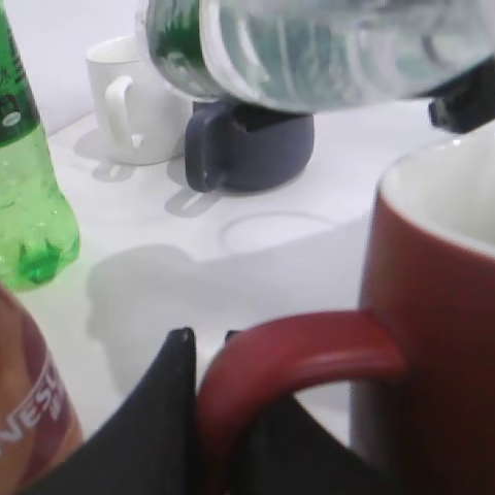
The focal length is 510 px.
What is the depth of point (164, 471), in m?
0.065
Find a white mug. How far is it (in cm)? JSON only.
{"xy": [142, 119], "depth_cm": 39.4}
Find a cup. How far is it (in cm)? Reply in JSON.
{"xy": [249, 149], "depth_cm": 34.3}
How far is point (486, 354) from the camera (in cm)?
6.5
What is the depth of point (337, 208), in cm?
33.3
